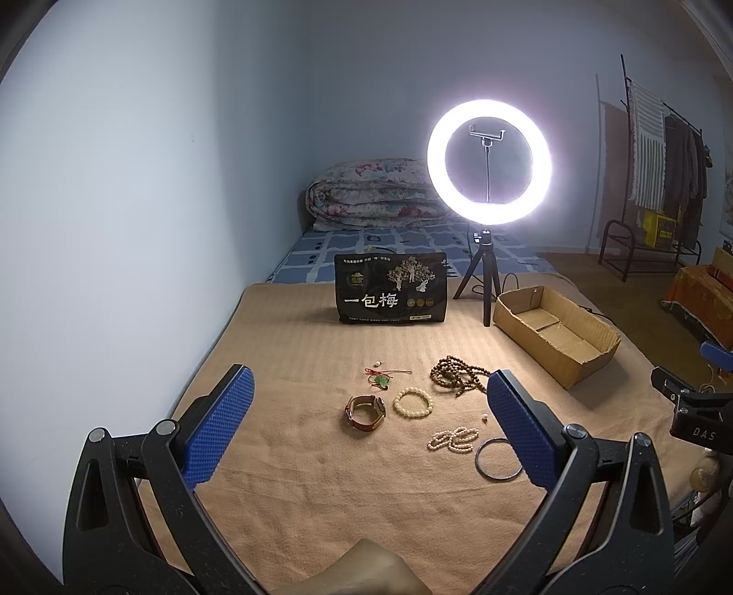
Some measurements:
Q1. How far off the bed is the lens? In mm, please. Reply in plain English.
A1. The camera is 344 millimetres above the bed.

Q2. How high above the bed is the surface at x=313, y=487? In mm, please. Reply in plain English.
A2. Relative to the bed, the height of the surface at x=313, y=487 is 0 millimetres.

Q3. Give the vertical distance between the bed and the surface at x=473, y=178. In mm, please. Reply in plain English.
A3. Measured up from the bed, the surface at x=473, y=178 is at 303 millimetres.

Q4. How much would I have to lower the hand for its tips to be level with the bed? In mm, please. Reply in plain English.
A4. The fingertips are 254 millimetres off the bed.

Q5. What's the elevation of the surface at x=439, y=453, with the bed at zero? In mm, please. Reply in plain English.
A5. Measured up from the bed, the surface at x=439, y=453 is at 0 millimetres.

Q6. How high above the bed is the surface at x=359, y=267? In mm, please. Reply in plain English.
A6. The surface at x=359, y=267 is 121 millimetres above the bed.

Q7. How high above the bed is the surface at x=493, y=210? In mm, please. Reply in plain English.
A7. Measured up from the bed, the surface at x=493, y=210 is at 241 millimetres.

